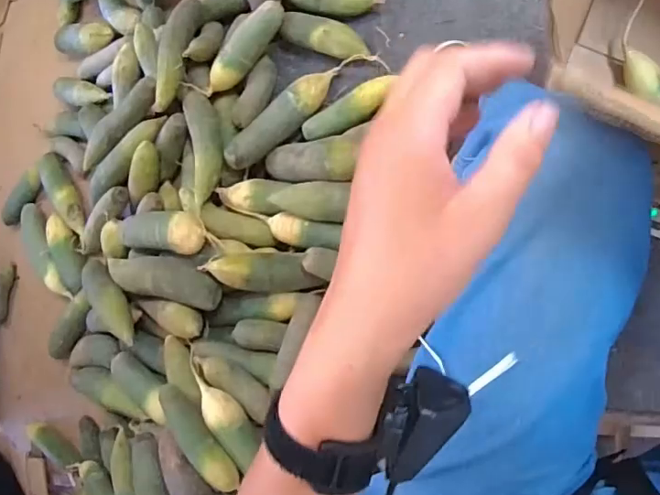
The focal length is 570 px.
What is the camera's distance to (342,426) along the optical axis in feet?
0.788

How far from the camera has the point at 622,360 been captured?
700 mm

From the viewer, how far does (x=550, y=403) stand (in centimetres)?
32.8

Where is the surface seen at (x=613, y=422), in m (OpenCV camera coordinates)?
(0.379, 0.253, 0.689)

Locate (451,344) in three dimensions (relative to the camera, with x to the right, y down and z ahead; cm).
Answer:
(7.7, 6.3, 35.6)

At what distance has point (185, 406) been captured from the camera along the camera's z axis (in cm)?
74.9

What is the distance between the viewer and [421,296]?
0.207m

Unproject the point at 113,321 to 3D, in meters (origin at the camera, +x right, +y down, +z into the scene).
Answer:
(-0.332, 0.105, 0.795)

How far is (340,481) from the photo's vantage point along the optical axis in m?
0.252

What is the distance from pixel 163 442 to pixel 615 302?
0.669 meters

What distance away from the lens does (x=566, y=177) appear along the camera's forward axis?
11.82 inches

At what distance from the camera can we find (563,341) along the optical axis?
316mm

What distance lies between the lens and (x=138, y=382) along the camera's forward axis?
877 millimetres
